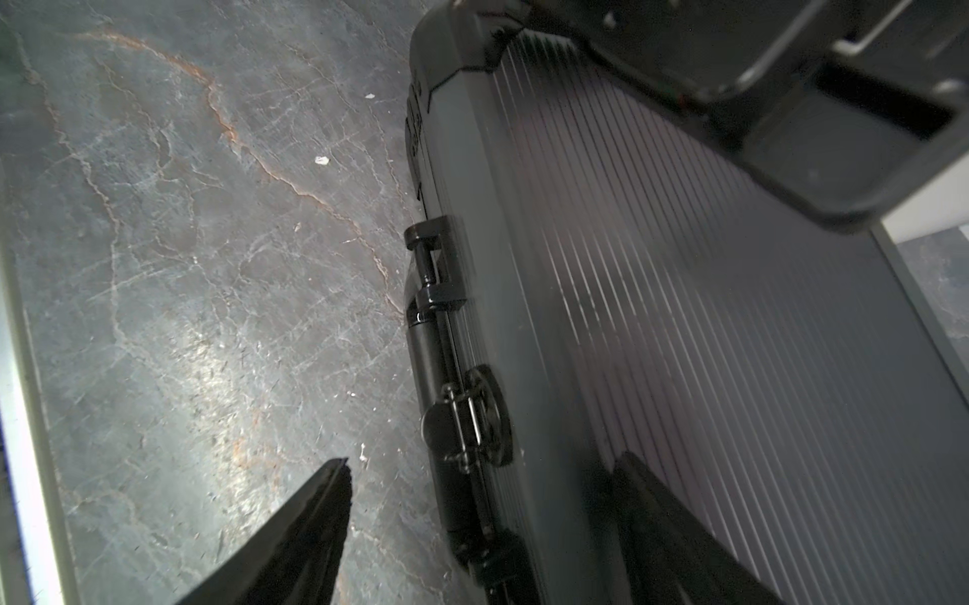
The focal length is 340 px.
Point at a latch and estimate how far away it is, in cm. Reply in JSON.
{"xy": [466, 427], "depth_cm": 11.5}
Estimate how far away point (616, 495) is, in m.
0.094
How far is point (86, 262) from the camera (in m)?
0.171
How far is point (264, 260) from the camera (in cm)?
19.1
